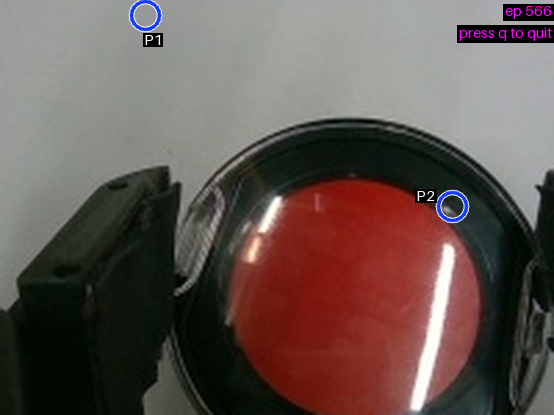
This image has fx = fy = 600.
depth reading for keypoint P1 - 5.7 inches.
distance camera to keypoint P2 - 3.4 inches.
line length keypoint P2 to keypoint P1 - 3.7 inches.
